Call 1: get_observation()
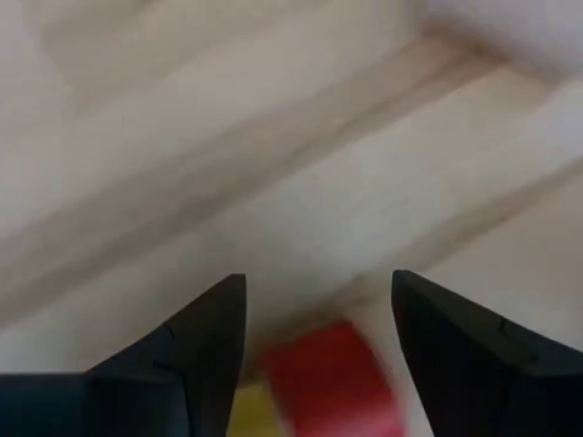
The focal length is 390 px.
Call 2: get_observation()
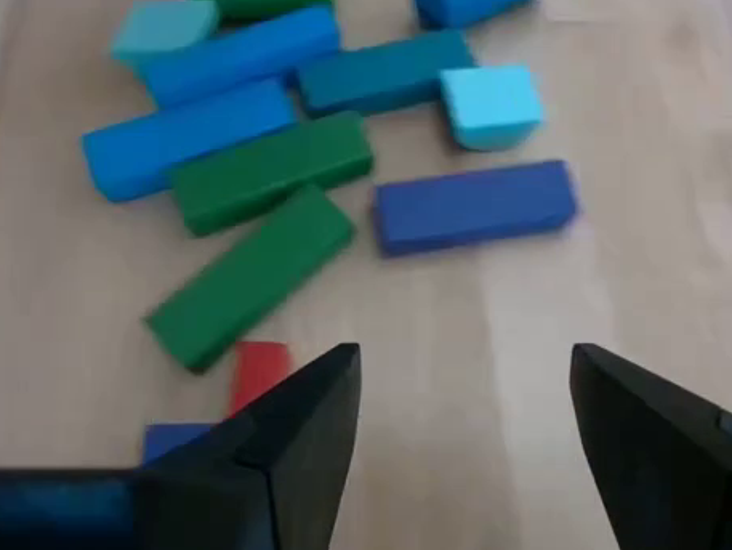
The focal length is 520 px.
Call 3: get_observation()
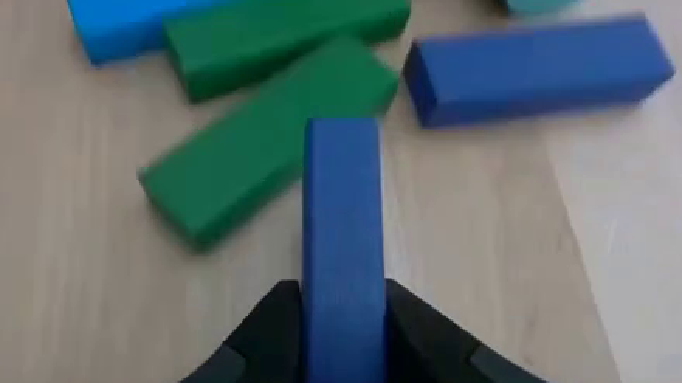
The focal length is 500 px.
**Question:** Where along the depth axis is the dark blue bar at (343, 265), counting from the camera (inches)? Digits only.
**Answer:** 3.6

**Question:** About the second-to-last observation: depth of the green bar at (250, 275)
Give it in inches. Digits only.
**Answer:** 7.1

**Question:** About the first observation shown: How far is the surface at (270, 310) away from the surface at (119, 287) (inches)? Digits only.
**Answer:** 1.8

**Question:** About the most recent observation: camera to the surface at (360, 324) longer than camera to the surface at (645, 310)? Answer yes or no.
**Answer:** no

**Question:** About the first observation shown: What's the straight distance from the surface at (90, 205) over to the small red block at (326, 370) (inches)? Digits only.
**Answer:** 3.2

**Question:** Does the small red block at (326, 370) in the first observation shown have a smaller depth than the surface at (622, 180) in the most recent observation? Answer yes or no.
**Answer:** yes

